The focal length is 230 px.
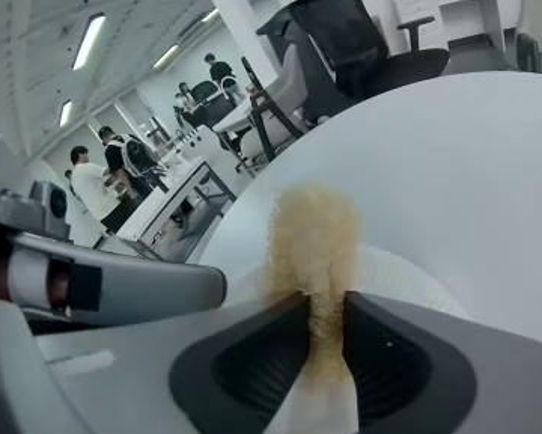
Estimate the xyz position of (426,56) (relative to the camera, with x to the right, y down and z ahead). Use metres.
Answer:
(0.758, -0.818, 0.806)

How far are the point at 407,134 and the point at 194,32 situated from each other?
5236mm

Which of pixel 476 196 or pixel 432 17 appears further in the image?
pixel 432 17

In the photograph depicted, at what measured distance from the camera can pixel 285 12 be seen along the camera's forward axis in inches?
48.64

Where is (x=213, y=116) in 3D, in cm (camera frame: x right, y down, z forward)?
(-62.6, -100.1, 224.7)

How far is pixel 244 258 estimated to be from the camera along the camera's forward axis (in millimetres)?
269

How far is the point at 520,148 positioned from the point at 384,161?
135 mm

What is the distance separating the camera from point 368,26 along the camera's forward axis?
97.0 cm

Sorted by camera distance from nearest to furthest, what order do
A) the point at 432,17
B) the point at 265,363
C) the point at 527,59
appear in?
the point at 265,363
the point at 527,59
the point at 432,17

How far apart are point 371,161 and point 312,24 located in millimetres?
1220

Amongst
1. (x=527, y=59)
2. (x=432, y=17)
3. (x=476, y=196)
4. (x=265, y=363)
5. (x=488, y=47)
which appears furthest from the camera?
(x=488, y=47)

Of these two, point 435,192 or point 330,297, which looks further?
point 435,192

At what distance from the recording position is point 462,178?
14.6cm

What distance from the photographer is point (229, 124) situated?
1.969 meters

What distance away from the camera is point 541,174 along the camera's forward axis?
9.7 centimetres

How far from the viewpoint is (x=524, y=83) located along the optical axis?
0.129 metres

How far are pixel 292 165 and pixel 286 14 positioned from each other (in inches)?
62.92

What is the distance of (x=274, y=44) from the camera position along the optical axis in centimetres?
146.1

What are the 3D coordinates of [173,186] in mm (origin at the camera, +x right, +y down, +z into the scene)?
(-625, -185, 1466)

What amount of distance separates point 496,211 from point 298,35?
5.772ft

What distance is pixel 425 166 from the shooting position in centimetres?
17.9

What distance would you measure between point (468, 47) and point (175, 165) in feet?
9.107

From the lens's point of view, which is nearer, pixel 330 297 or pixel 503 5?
pixel 330 297
